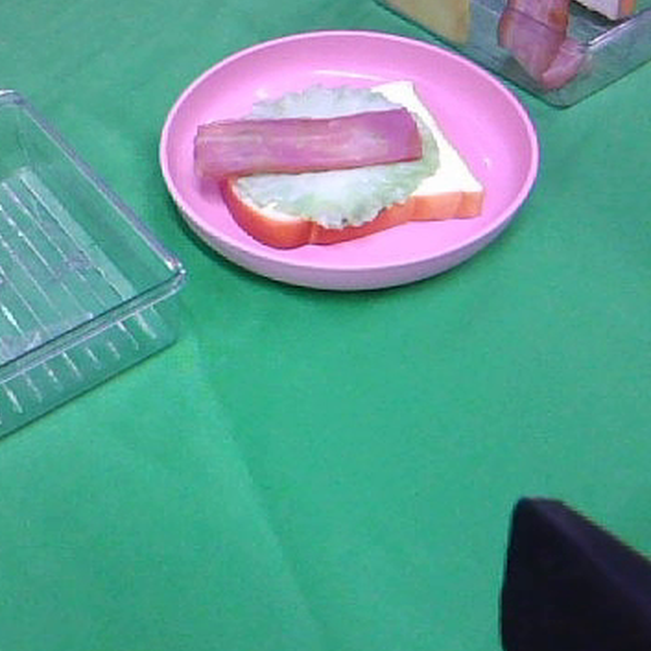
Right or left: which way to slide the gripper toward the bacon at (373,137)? right
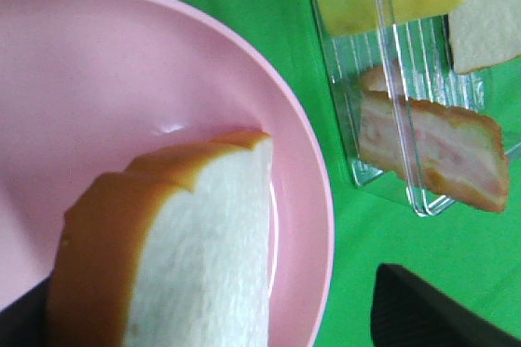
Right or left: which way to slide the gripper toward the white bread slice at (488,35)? right
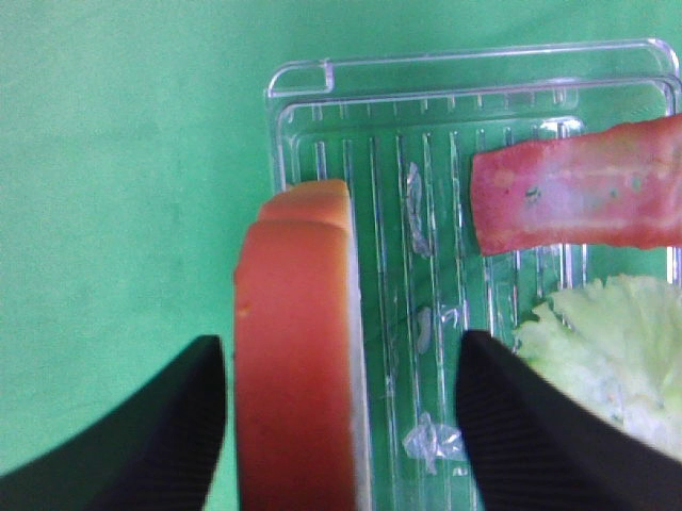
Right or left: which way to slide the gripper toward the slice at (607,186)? right
